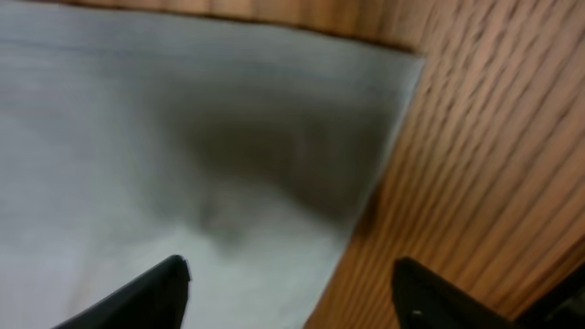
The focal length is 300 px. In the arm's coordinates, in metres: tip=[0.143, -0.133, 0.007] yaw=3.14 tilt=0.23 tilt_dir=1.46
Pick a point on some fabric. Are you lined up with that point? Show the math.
Fabric: pixel (199, 131)
Where the gripper would land: (290, 232)
Error right in the picture ≈ -0.026 m
Error up in the picture ≈ 0.041 m
Picture right, in the arm's axes = (cos(yaw), sin(yaw)) = (cos(3.14), sin(3.14)) = (-1.000, 0.002)
Picture up, in the arm's axes = (-sin(yaw), cos(yaw)) = (-0.002, -1.000)
Move = error right · picture right + error up · picture up = -0.026 · (-1.000, 0.002) + 0.041 · (-0.002, -1.000) = (0.026, -0.041) m
New position = tip + move = (0.143, -0.133) + (0.026, -0.041) = (0.169, -0.174) m
Length of the move = √(0.026² + (-0.041)²) = 0.049 m
Lined up (within 0.02 m)? 0.049 ≥ 0.02, so no
